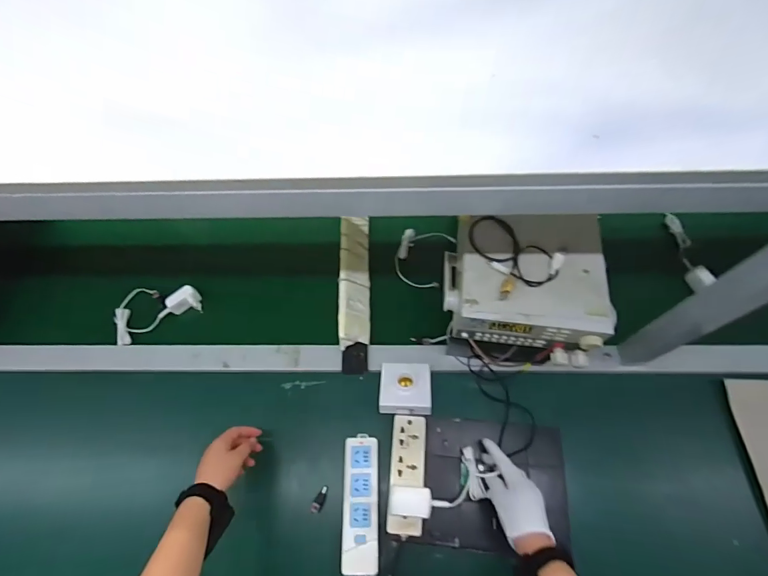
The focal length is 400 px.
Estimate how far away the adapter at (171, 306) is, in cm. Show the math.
Edges: (115, 332), (200, 293)
True span ≈ 19.4 cm
Apparent span = √((200 − 115)² + (332 − 293)²) = 94 px
Depth = focal length × true span / apparent span = 400 × 19.4 / 94 = 82.6 cm
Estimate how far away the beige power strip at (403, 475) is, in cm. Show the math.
Edges: (411, 416), (403, 536)
True span ≈ 19.4 cm
Apparent span = √((411 − 403)² + (536 − 416)²) = 120 px
Depth = focal length × true span / apparent span = 400 × 19.4 / 120 = 64.7 cm
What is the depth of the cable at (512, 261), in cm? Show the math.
Edges: (468, 228), (557, 277)
True span ≈ 15.5 cm
Apparent span = √((557 − 468)² + (277 − 228)²) = 102 px
Depth = focal length × true span / apparent span = 400 × 15.5 / 102 = 60.8 cm
